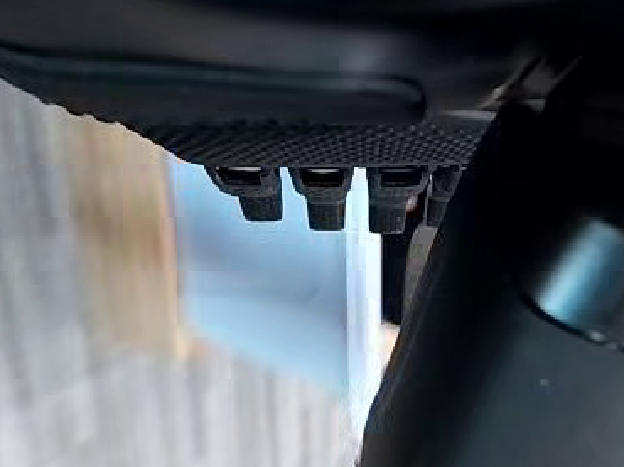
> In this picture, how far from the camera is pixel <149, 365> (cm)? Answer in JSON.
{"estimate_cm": 87.0}
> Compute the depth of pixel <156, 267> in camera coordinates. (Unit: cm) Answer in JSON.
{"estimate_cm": 70.2}
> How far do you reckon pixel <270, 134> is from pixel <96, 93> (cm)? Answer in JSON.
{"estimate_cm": 3.2}
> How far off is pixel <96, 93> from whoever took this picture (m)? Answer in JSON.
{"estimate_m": 0.065}
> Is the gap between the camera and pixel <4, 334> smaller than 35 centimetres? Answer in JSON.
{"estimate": false}
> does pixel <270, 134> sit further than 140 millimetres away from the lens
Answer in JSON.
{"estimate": false}
